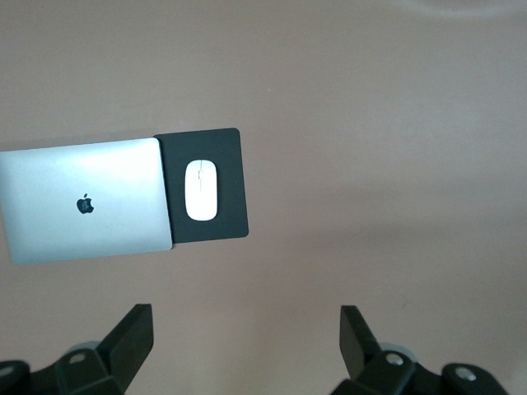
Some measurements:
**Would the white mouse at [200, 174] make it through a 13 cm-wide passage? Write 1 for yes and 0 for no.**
1

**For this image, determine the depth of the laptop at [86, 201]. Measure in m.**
Roughly 0.584 m

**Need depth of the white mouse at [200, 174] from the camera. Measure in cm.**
Roughly 58.5 cm

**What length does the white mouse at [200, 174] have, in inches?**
Roughly 4.4 in

